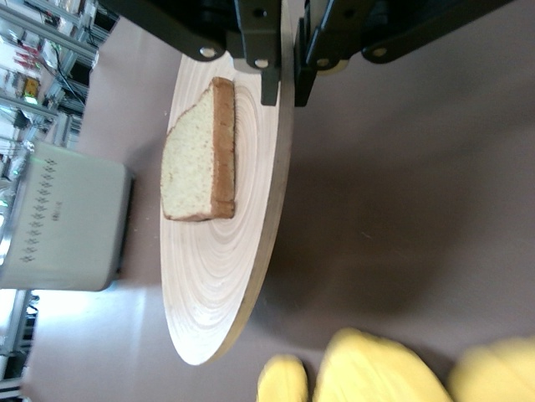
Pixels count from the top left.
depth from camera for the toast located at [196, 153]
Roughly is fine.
27 centimetres

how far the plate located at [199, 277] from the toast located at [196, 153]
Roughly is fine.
10 centimetres

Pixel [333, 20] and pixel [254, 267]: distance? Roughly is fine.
11 centimetres

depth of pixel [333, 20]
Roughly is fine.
9 centimetres

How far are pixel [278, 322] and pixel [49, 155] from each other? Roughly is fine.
49 centimetres

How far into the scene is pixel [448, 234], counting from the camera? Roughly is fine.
20 centimetres

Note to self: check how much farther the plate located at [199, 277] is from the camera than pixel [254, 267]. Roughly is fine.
10 centimetres

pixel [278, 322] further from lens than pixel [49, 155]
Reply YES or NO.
NO

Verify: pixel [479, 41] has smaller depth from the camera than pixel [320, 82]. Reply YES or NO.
YES

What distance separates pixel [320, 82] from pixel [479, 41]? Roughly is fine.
13 centimetres

